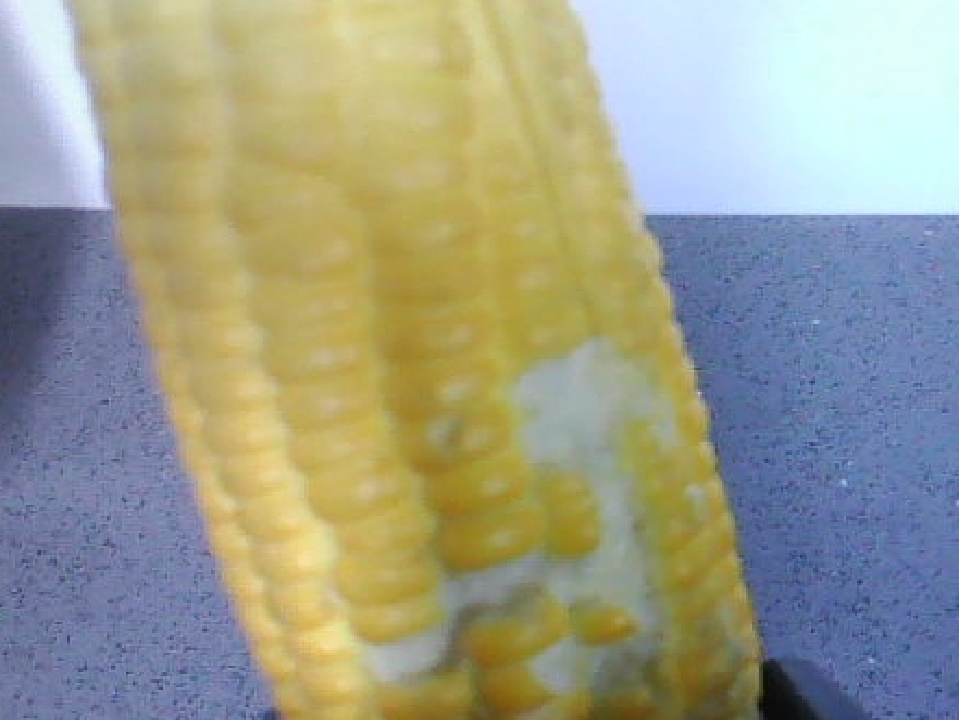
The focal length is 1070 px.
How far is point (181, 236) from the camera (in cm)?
8.1
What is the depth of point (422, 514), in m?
0.087
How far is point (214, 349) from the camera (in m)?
0.084
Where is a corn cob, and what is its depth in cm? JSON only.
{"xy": [438, 416], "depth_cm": 8.4}
